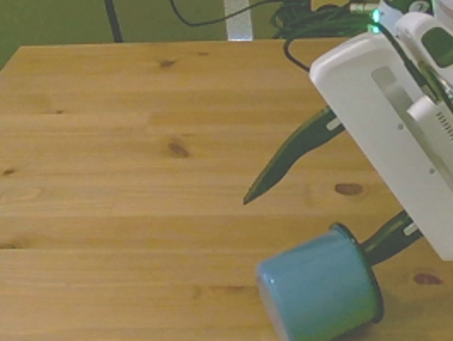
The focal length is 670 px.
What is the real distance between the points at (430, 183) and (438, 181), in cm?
0.7
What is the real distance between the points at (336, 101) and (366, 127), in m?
0.031
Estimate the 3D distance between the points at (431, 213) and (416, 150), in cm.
5.3
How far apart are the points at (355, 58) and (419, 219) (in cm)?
13.9
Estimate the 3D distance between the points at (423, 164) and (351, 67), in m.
0.096
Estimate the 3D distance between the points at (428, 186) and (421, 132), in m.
0.044
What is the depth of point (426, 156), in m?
0.526
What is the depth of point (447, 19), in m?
0.586
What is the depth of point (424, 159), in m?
0.526
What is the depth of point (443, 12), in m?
0.579
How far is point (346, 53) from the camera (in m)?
0.505
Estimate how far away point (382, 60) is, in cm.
51.1
